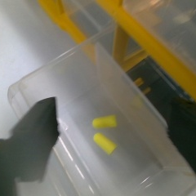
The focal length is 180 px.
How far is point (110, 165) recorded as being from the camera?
197 mm

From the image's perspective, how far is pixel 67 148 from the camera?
205 mm

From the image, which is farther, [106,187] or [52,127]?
[106,187]

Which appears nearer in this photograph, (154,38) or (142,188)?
(154,38)

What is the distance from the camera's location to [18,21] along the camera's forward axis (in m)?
0.281

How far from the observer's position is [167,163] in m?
0.194

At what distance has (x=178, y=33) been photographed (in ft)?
0.330

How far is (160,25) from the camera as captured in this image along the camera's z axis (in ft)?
0.353

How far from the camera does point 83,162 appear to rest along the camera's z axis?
19.8 cm

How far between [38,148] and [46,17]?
0.866ft

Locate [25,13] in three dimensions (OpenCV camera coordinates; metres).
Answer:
(-0.118, -0.138, 0.287)

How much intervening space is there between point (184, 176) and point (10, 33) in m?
0.306

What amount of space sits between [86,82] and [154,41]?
0.132 m

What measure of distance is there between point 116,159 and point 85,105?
0.074m

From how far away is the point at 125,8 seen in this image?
12.3 cm

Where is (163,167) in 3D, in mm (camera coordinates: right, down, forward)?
(72, 77, 194)

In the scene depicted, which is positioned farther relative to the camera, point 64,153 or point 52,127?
point 64,153

